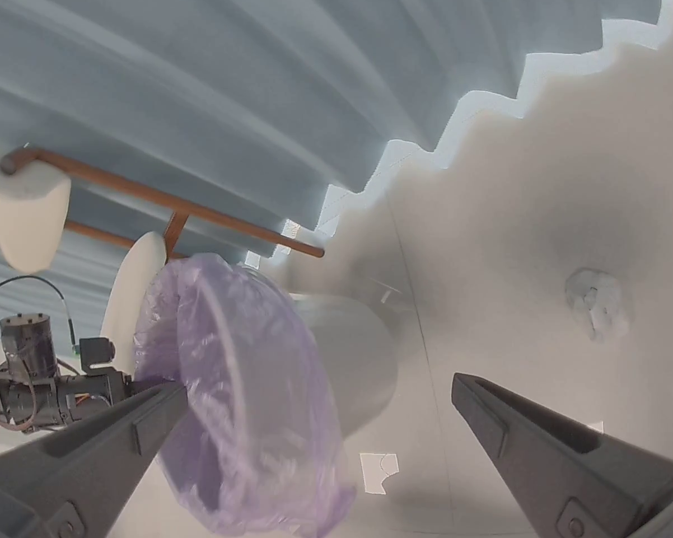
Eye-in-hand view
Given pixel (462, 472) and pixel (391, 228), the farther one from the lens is pixel (391, 228).
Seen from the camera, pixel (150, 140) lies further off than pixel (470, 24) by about 88 mm.
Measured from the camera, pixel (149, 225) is 704 mm away.
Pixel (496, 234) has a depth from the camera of 472 mm.
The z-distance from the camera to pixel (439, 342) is 508 mm.
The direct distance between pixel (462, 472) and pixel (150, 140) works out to 801 mm.
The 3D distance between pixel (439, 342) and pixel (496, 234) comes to 216 mm.
